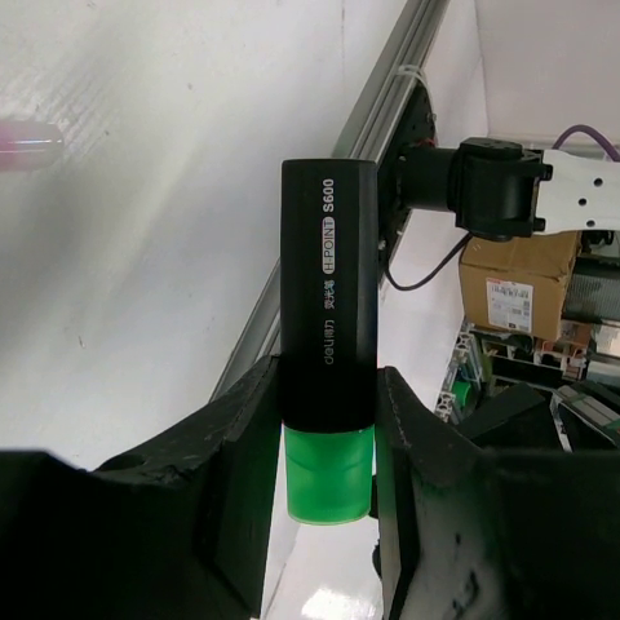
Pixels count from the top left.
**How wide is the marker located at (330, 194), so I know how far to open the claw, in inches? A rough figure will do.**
1 inch

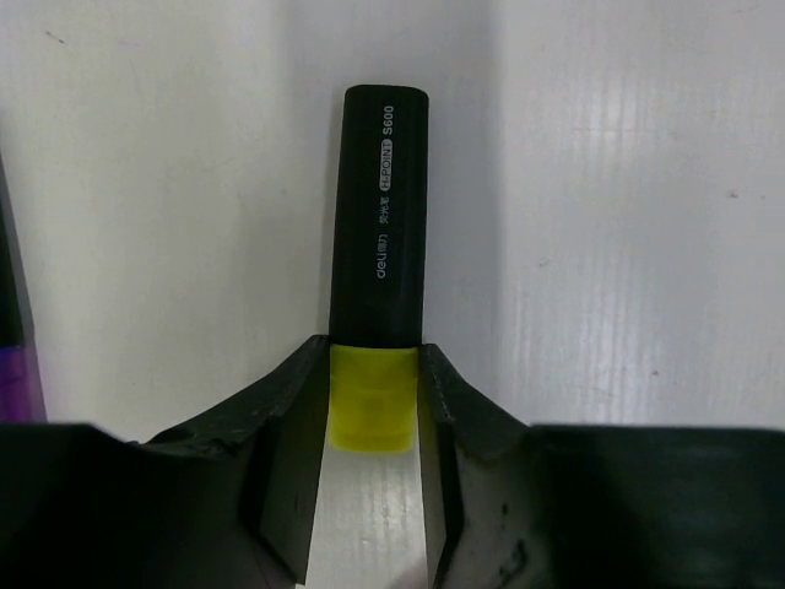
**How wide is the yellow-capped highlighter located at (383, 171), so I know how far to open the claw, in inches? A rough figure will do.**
1 inch

